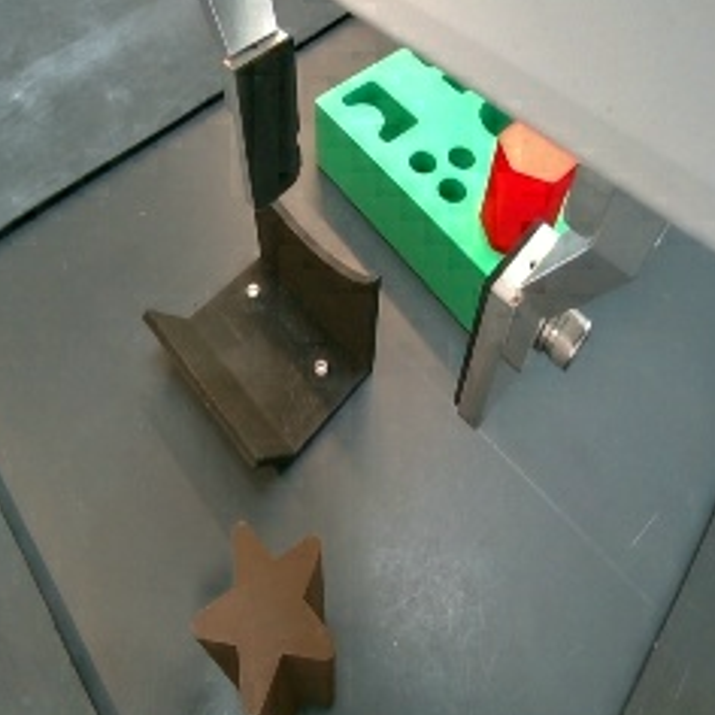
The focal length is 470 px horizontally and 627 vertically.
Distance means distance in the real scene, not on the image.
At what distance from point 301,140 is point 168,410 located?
0.806ft

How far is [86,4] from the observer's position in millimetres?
424

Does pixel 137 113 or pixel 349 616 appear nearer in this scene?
pixel 349 616

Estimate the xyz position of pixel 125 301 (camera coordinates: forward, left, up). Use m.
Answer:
(0.368, 0.184, 0.033)

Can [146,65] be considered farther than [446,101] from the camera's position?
Yes

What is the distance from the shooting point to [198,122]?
47.3 centimetres

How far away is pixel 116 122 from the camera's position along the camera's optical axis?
1.427 feet

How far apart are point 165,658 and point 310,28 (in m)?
0.50

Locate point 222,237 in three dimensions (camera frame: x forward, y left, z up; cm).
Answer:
(40.2, 11.6, 7.7)

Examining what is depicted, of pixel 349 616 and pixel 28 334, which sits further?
pixel 28 334

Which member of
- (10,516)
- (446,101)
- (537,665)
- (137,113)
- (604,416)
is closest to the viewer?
(537,665)

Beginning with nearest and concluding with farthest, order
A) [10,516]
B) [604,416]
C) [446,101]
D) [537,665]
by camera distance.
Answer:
1. [537,665]
2. [10,516]
3. [604,416]
4. [446,101]

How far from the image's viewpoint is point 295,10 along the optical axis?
0.53 metres

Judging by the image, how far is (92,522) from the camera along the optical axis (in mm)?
289

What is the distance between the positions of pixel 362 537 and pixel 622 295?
0.26 m

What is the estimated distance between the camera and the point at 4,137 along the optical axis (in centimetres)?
39.2

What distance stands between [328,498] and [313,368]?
0.238 feet

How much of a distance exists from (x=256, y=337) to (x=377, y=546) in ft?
0.47

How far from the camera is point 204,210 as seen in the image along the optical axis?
1.366ft

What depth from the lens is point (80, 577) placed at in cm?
27.4

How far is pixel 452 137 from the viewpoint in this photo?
1.278 ft

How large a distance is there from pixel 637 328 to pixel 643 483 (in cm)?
10.3

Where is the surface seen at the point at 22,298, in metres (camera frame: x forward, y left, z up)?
(0.367, 0.268, 0.035)
